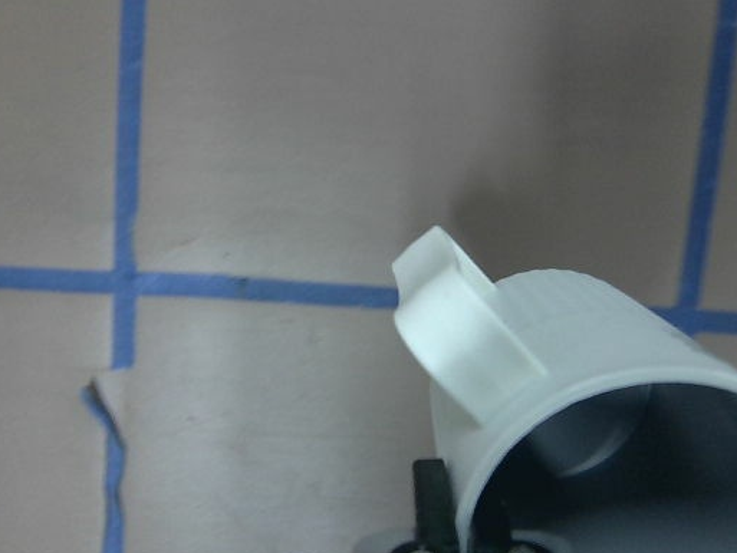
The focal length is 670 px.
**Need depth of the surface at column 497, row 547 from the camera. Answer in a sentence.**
The depth is 11.8cm.

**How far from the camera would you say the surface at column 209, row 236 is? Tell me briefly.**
Somewhere near 28.6cm.

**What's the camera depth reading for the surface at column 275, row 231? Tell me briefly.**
28.5cm or so.

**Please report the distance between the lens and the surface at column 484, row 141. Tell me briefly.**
Around 27.5cm.

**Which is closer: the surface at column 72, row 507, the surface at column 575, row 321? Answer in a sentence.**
Pretty sure it's the surface at column 575, row 321.

